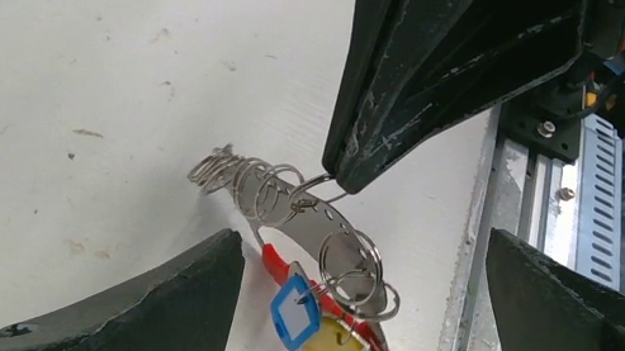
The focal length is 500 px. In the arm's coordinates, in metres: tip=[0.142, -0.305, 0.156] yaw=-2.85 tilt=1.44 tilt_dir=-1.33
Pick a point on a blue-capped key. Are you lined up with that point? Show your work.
Blue-capped key: at (296, 308)
Spot straight below the gripper: (345, 265)
Offset right in the picture ≈ -0.009 m
Offset up in the picture ≈ -0.007 m
Picture right, in the arm's axes = (cos(yaw), sin(yaw)) = (cos(-2.85), sin(-2.85)) = (-0.958, -0.287)
Picture up, in the arm's axes = (-sin(yaw), cos(yaw)) = (0.287, -0.958)
Move = offset right × picture right + offset up × picture up = -0.009 × (-0.958, -0.287) + (-0.007) × (0.287, -0.958) = (0.007, 0.009) m
Goal = tip + move = (0.142, -0.305) + (0.007, 0.009) = (0.149, -0.296) m
Distance to move = √(0.007² + 0.009²) = 0.011 m
Lined up (within 0.02 m)? 0.011 < 0.02, so yes
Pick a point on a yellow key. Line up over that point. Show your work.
Yellow key: at (332, 349)
Spot straight below the gripper: (345, 265)
Offset right in the picture ≈ 0.005 m (measured in the arm's xy plane; from this camera angle, the point appears left of the landing spot)
Offset up in the picture ≈ -0.020 m
Picture right, in the arm's axes = (cos(yaw), sin(yaw)) = (cos(-2.85), sin(-2.85)) = (-0.958, -0.287)
Picture up, in the arm's axes = (-sin(yaw), cos(yaw)) = (0.287, -0.958)
Move = offset right × picture right + offset up × picture up = 0.005 × (-0.958, -0.287) + (-0.020) × (0.287, -0.958) = (-0.011, 0.018) m
Goal = tip + move = (0.142, -0.305) + (-0.011, 0.018) = (0.131, -0.287) m
Distance to move = √((-0.011)² + 0.018²) = 0.021 m
Lined up before the move (within 0.02 m)? 0.021 ≥ 0.02, so no
